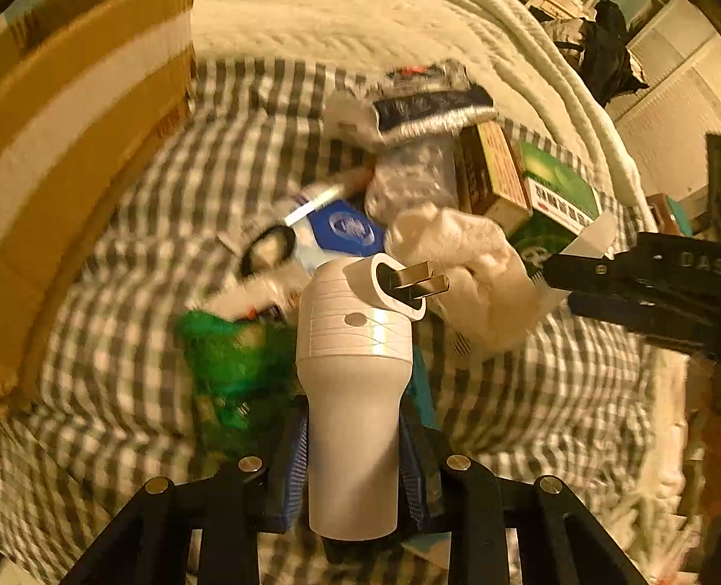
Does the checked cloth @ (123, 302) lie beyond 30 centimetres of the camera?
no
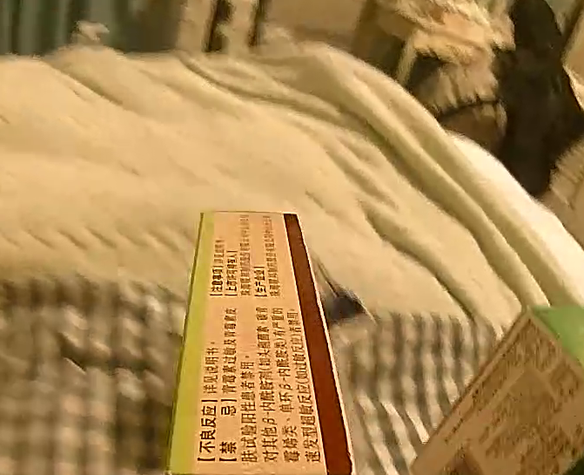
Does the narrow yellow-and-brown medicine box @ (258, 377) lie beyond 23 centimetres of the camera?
no
